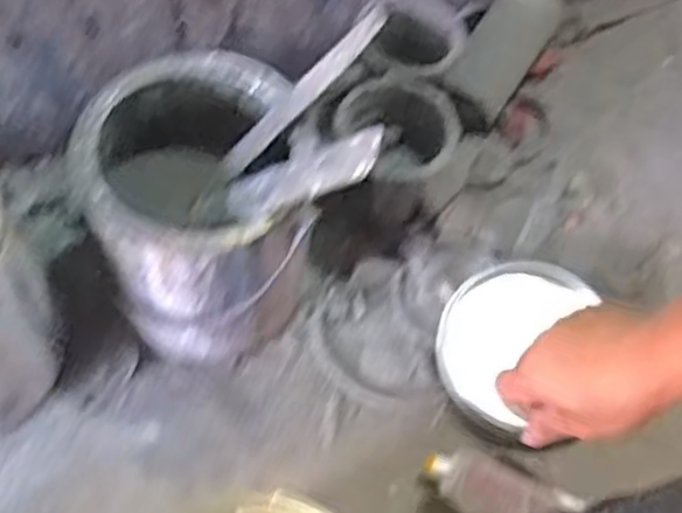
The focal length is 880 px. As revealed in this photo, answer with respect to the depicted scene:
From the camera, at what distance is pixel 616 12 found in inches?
38.03

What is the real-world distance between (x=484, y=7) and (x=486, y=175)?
183 mm

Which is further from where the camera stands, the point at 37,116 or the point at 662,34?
the point at 662,34

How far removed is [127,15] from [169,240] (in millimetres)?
234

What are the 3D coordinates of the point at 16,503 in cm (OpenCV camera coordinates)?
(-25.1, 19.0, 69.4)

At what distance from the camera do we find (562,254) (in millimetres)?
823

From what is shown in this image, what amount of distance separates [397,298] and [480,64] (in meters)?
0.245

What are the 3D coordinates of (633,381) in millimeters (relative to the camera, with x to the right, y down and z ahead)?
(169, 72, 508)

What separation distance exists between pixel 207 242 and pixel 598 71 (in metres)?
0.549

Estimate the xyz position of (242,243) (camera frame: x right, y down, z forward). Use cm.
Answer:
(-6.6, -0.9, 59.0)

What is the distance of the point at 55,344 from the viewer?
703 mm

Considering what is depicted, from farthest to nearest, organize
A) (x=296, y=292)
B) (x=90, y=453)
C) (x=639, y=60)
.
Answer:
(x=639, y=60)
(x=296, y=292)
(x=90, y=453)

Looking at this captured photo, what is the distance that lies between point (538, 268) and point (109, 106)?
1.279 feet

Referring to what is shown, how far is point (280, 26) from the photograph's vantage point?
2.620ft

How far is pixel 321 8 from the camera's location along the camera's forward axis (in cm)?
80.3

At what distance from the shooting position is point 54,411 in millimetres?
731

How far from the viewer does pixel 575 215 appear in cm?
84.8

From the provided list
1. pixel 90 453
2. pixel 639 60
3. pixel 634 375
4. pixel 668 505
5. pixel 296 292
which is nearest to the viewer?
pixel 668 505

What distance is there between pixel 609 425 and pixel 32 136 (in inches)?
21.90

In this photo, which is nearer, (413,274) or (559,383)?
(559,383)

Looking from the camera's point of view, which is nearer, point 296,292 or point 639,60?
point 296,292

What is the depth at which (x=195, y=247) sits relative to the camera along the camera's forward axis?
58.5 cm

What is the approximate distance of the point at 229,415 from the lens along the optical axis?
28.78 inches
